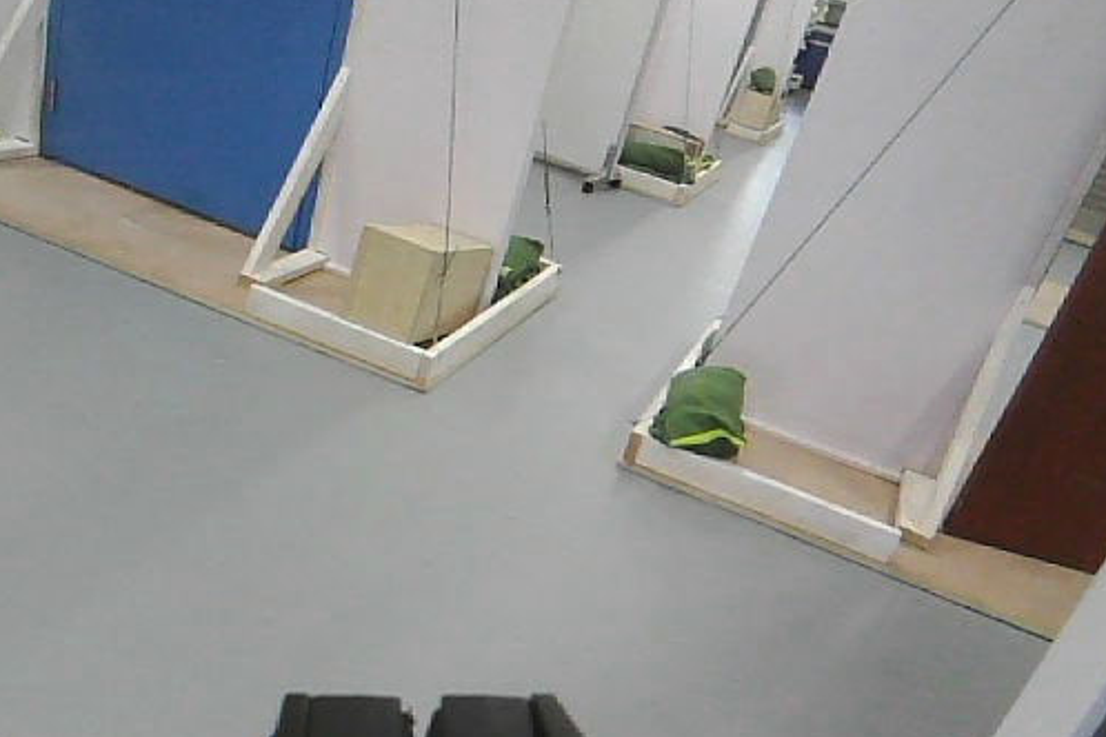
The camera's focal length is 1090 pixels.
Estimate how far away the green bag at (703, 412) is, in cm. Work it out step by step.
Physical size: about 19.8 cm
Edges: (658, 412), (740, 412)
Apparent size = 740 - 658 = 82 px
Distance from the camera = focal length * physical size / apparent size = 1090 * 19.8 / 82 = 263.2 cm
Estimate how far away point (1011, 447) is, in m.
2.589
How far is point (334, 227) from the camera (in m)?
3.285
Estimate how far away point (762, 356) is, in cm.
292.8
